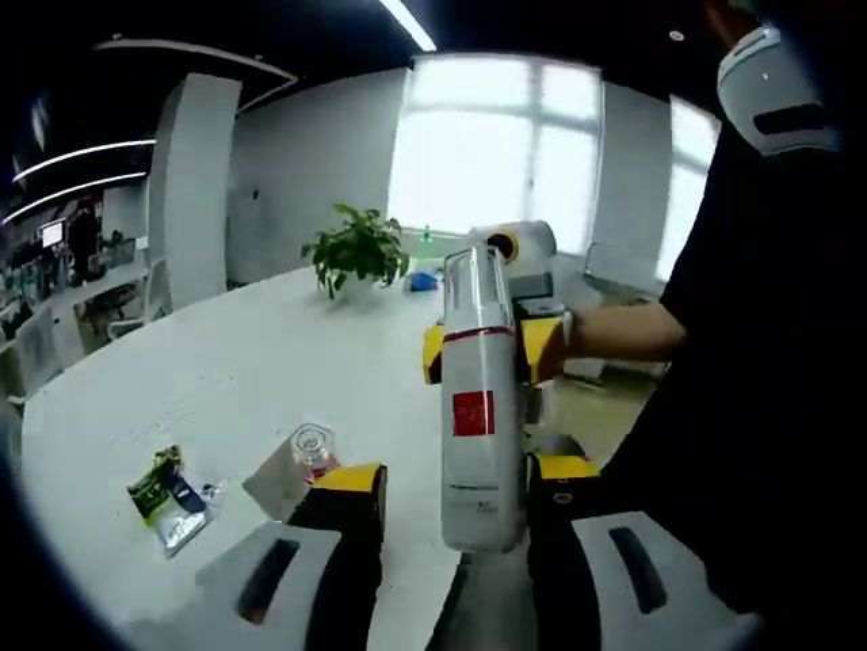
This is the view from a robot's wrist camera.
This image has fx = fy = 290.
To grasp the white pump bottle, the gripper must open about 27 millimetres.
